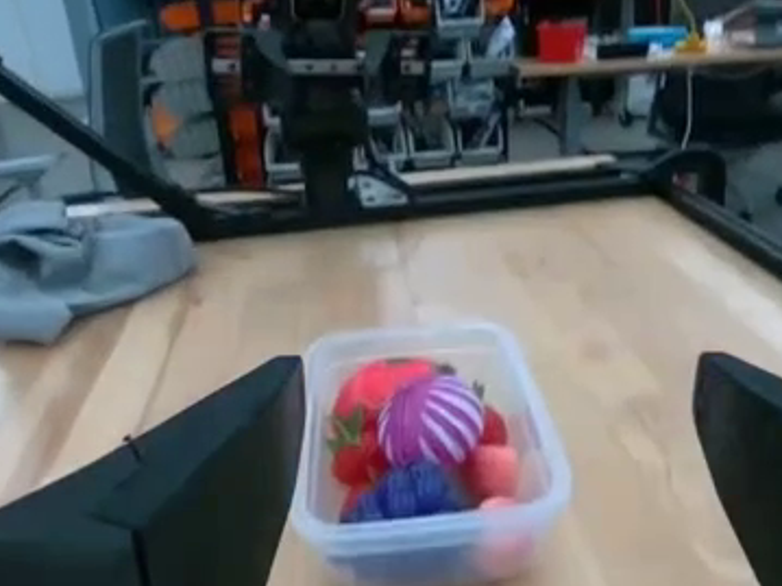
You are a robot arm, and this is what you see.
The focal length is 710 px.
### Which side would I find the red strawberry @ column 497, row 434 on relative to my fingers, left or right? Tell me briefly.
Right!

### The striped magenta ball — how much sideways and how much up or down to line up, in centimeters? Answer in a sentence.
The move is 0.8 centimeters to the left and 13.3 centimeters down.

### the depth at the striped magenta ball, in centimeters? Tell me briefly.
34.4 centimeters.

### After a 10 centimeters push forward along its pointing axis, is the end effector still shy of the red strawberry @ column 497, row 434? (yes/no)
Yes.

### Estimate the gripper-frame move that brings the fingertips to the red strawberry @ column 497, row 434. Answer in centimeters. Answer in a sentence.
Using the gripper's own axes, the move from the fingertips to the red strawberry @ column 497, row 434 is 2.6 centimeters to the right, 16.6 centimeters down and 23.0 centimeters forward.

